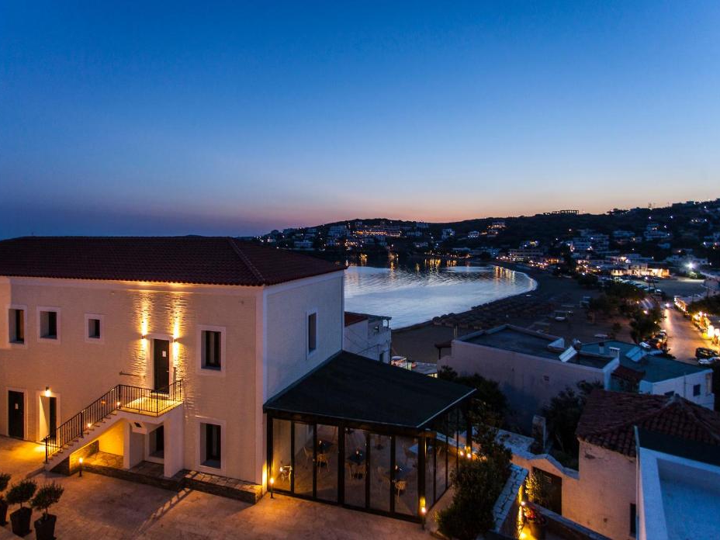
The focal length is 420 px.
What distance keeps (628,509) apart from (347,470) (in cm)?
705

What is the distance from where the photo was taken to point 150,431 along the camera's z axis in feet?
34.1

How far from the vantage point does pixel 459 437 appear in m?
12.5

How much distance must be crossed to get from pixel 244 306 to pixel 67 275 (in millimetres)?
5504

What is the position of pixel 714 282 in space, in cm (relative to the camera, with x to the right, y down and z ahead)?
(5864, 203, 6911)

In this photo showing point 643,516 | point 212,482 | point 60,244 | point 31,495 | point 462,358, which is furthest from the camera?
point 462,358

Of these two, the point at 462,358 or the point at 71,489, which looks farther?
the point at 462,358

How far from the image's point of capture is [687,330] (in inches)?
1815

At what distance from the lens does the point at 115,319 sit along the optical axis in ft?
35.9

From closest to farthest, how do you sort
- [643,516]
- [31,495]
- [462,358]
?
[643,516] → [31,495] → [462,358]

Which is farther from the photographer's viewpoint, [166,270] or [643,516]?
[166,270]

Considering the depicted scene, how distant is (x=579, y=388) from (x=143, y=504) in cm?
1685

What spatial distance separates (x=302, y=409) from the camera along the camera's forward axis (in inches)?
375

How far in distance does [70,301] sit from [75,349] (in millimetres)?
1321

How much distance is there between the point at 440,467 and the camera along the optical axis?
34.5 feet

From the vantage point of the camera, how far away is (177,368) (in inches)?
406

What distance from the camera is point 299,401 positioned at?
32.7 feet

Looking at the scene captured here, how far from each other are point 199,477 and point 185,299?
4214mm

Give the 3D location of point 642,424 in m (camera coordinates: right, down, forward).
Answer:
(7.54, 4.15, 11.18)

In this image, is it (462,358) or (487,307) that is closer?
(462,358)

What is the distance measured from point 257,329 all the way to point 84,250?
282 inches

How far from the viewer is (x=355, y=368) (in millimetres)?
12632

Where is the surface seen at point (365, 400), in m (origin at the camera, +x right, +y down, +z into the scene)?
(0.14, 3.09, 9.90)
